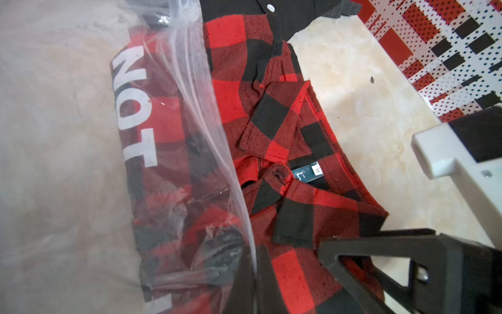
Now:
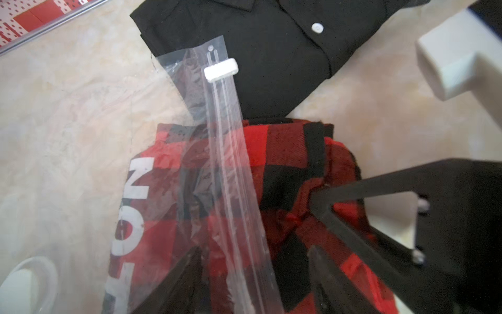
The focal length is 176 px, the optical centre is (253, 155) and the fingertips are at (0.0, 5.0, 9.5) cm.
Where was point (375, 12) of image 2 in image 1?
[308, 10]
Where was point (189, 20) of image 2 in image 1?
out of view
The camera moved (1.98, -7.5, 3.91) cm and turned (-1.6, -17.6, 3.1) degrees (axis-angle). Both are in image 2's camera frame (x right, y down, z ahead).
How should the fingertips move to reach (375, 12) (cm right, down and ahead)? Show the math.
Match in image 1: (308, 10)
Lens distortion: small, but non-square pixels can throw off triangulation
Depth ≈ 17.0 cm
Right of the camera ≈ 11.9 cm
Down from the camera ≈ -13.0 cm
From the fingertips = (right, down, depth) - fingertips = (11.9, -13.0, 17.0) - (0.0, 5.0, 9.5) = (11.9, -18.0, 7.5) cm
Between the fingers? no
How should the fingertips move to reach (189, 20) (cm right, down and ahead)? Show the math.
Match in image 1: out of view, so can't triangulate
Depth ≈ 19.7 cm
Right of the camera ≈ -7.2 cm
Down from the camera ≈ -14.2 cm
From the fingertips = (right, down, depth) - fingertips = (-7.2, -14.2, 19.7) - (0.0, 5.0, 9.5) = (-7.2, -19.2, 10.2) cm
Between the fingers? no
